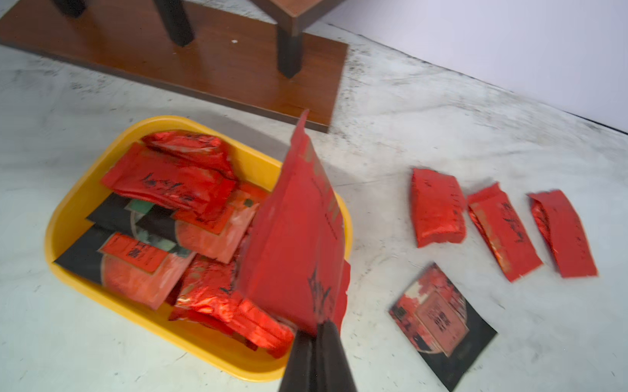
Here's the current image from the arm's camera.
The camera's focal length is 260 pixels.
In this picture, how far from the camera is the spot at (x=174, y=64)?
Answer: Estimated at 34.7 centimeters.
In this picture, how far from the camera is the spot at (x=62, y=18)?
Answer: Estimated at 35.5 centimeters.
In this picture, how far from the camera is the spot at (x=53, y=372)?
Answer: Estimated at 23.2 centimeters.
